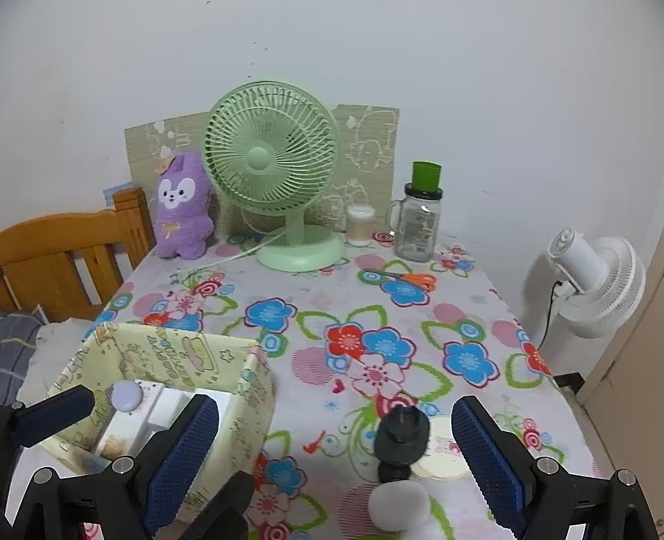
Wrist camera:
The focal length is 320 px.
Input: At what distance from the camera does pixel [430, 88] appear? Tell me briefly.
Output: The depth is 21.9 inches.
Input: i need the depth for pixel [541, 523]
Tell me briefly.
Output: It's 1.6 inches away.
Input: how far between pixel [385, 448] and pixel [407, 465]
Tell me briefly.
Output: Approximately 1.1 inches.
